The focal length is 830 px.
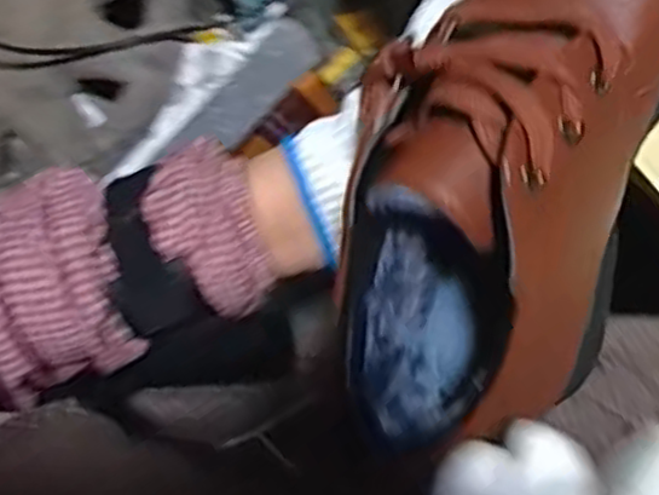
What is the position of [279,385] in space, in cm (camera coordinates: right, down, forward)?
(-2.0, 6.6, 44.2)

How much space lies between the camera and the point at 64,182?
1.276 ft

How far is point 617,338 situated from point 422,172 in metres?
0.25

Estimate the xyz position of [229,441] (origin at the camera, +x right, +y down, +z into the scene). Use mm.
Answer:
(-40, 87, 419)

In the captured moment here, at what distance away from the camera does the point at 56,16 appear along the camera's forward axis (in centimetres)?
71.7

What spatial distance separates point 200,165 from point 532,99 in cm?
17.5

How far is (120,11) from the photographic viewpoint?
28.38 inches

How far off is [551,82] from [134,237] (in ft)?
0.66

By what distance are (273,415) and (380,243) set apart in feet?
0.49

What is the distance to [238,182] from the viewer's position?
0.38 metres

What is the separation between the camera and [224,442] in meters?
0.42

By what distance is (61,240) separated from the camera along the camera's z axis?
1.213ft

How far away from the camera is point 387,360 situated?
326 millimetres

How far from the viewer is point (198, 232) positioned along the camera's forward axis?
0.37m

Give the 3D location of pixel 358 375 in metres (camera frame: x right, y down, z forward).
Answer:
(0.014, 0.046, 0.321)

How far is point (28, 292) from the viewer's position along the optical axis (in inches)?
14.70
